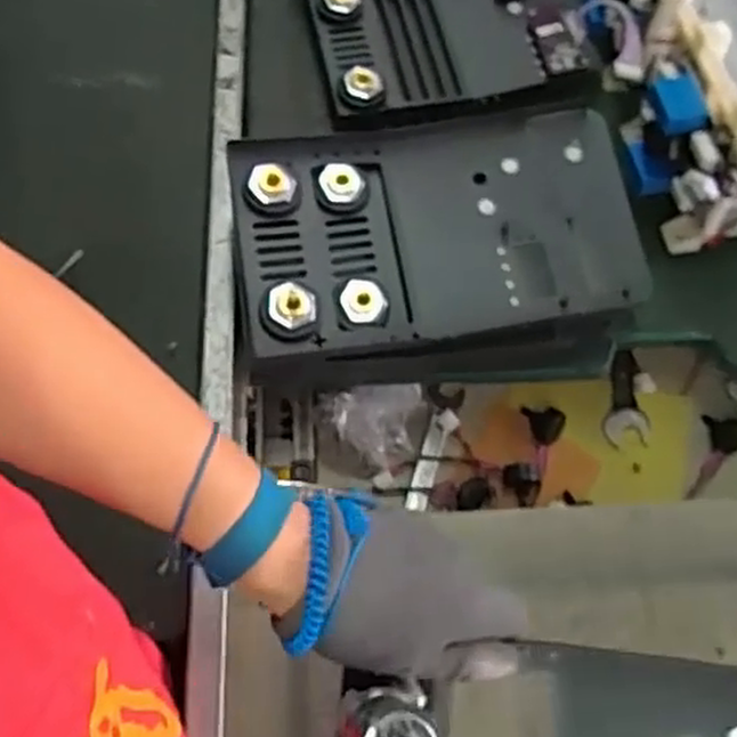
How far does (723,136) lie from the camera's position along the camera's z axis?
538 mm

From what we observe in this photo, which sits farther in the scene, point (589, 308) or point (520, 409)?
point (520, 409)

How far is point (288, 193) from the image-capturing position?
0.56m

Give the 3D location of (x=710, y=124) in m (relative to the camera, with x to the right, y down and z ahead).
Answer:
(0.218, -0.155, 0.542)

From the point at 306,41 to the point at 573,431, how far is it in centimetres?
37.3

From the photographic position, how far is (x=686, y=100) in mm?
542

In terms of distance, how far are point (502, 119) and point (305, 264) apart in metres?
0.18

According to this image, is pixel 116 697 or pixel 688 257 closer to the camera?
pixel 116 697

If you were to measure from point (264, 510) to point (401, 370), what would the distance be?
20.2cm

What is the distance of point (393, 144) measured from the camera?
589 millimetres

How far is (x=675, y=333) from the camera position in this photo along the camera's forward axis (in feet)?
2.02

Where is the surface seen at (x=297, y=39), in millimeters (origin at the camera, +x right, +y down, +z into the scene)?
(-57, -265, 689)

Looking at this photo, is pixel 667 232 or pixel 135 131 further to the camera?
pixel 135 131

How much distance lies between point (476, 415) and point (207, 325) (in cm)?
21.9

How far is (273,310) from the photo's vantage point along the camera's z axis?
0.53 metres

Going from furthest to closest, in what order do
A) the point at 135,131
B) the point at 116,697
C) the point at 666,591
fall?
the point at 135,131, the point at 666,591, the point at 116,697

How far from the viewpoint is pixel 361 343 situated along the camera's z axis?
1.762ft

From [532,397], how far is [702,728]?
299 millimetres

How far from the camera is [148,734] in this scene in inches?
12.83

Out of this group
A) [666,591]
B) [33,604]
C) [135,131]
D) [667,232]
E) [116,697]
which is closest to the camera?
[33,604]

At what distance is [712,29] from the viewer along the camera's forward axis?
21.28 inches

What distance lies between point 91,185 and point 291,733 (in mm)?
424

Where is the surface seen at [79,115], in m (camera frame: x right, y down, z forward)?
(-0.231, -0.202, 0.695)
